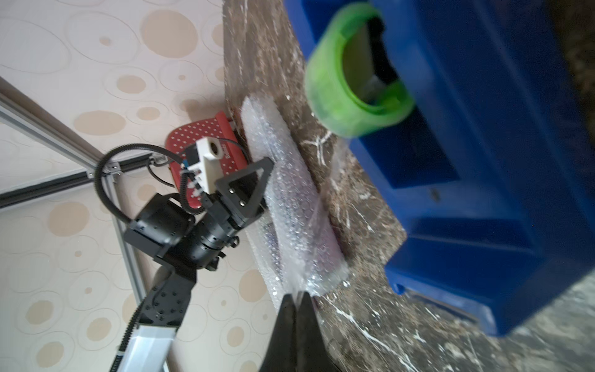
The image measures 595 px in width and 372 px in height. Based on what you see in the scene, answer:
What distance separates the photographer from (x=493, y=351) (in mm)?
136

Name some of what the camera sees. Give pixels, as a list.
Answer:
- green roll (338,106)

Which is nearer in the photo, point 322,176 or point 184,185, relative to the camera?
point 322,176

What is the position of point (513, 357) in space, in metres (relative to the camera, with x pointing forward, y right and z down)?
(0.126, 0.132, 0.098)

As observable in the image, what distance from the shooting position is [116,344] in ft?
2.070

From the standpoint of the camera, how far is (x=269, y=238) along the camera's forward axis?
46.1 cm

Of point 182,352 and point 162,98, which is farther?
point 182,352

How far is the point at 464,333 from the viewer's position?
151 millimetres

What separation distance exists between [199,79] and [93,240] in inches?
23.65

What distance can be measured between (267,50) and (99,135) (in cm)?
60.7

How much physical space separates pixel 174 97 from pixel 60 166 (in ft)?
1.368

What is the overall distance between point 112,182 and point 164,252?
618 millimetres

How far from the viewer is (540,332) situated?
0.110 metres

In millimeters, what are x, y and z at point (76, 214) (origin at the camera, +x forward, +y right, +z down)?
(684, -723, 91)

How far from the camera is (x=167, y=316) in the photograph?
29.1cm

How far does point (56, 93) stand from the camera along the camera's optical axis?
17.19 inches

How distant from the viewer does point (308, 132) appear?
0.822 ft

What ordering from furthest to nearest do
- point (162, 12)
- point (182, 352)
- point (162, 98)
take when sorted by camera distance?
1. point (182, 352)
2. point (162, 98)
3. point (162, 12)
